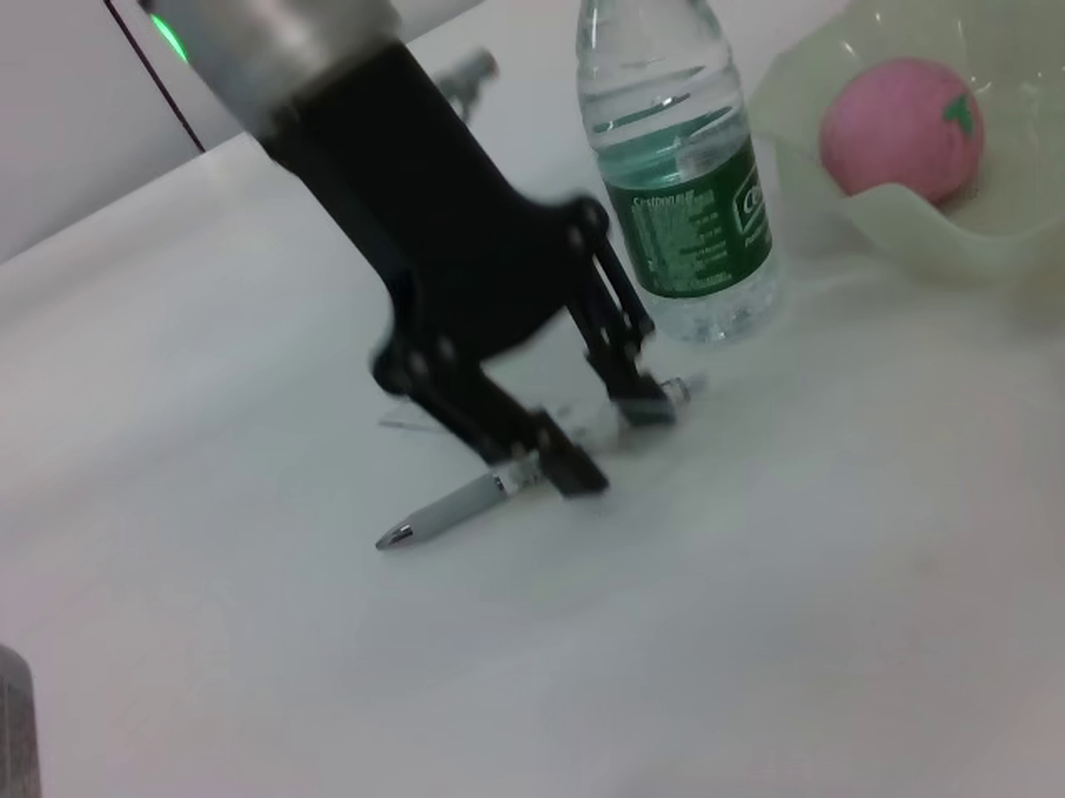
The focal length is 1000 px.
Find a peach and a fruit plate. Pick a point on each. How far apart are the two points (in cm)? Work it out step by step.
Peach: at (899, 130), depth ≈ 41.5 cm
Fruit plate: at (934, 250), depth ≈ 38.8 cm
Offset across the image ≈ 5.3 cm
Depth offset = 41.5 - 38.8 = 2.7 cm
Straight-line distance = √(offset across the image² + depth offset²) = √(5.3² + 2.7²) = 5.9 cm
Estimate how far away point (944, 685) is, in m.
0.293
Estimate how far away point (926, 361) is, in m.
0.386
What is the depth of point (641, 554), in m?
0.364
